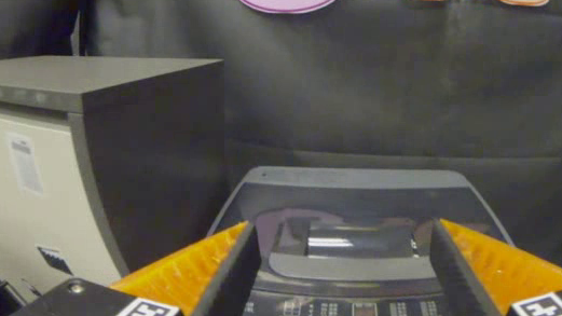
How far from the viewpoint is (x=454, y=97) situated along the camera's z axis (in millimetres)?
569

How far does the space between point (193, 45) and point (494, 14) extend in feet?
1.834

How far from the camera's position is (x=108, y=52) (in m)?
0.630

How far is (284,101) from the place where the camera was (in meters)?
0.623

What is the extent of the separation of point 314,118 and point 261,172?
0.151m

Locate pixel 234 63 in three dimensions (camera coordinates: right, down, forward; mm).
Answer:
(-87, -189, 608)

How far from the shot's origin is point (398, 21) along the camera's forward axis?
53.1 cm

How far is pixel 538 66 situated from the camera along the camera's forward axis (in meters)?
0.516

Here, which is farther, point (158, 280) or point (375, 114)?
point (375, 114)

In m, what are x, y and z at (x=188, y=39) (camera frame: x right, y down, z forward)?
(-0.180, -0.239, 0.605)

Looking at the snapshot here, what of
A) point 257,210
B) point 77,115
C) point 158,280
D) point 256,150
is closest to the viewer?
point 158,280

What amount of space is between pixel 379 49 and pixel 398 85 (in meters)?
0.082

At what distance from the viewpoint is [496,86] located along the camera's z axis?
0.548 meters

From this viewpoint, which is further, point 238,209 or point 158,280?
point 238,209

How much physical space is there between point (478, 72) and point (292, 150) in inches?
15.02

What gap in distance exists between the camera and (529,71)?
52.4cm

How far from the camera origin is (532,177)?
60.8 cm

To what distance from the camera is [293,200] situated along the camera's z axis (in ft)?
1.646

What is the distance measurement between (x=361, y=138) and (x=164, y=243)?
1.379 ft

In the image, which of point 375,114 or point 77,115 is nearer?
point 77,115

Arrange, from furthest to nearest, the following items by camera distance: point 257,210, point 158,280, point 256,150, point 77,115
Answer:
point 256,150, point 257,210, point 77,115, point 158,280

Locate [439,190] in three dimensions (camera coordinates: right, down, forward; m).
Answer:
(0.232, 0.064, 0.494)

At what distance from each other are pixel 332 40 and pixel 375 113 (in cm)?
16.7
